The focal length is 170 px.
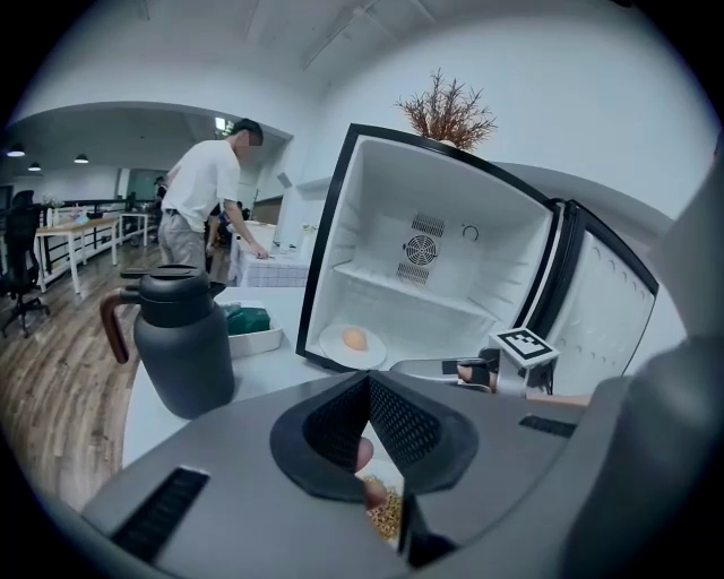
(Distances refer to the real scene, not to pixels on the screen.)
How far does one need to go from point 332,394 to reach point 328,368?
337 millimetres

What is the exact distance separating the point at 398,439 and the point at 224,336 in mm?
247

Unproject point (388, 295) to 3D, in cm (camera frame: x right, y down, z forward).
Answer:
(7.3, 2.2, 50.5)

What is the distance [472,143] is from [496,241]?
0.264 meters

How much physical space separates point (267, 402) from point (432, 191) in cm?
44.4

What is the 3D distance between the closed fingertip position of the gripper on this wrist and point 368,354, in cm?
26.5

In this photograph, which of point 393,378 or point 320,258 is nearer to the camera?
point 393,378

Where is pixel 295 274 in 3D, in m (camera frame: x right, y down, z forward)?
(-0.497, -0.103, 1.191)

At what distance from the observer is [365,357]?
0.346m

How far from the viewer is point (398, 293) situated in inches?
19.67

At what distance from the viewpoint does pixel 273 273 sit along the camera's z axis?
106.8 cm

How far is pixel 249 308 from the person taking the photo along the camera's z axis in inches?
13.87

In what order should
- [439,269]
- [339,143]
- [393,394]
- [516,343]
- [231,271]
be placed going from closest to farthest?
[393,394] → [516,343] → [439,269] → [339,143] → [231,271]

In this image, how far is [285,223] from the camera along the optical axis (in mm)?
2130

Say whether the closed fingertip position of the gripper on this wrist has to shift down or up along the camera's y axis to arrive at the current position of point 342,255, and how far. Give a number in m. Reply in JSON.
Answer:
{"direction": "up", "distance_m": 0.125}

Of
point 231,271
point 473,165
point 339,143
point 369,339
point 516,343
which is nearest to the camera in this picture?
point 516,343

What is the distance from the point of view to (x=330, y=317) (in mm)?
434

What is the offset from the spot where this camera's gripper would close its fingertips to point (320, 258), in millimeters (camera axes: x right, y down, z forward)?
(-83, -105, 179)

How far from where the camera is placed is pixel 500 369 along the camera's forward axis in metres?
0.121

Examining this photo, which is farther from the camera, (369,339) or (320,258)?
(369,339)

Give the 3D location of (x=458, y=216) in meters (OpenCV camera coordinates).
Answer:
(0.261, -0.199, 0.417)

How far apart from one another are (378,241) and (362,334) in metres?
0.258

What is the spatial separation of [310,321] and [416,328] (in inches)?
13.00

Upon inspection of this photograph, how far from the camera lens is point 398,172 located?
0.307m

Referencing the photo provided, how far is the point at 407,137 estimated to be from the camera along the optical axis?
0.220 m

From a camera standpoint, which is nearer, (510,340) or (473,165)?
(510,340)

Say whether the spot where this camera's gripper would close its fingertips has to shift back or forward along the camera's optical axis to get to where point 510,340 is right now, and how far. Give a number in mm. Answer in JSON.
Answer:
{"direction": "forward", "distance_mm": 43}
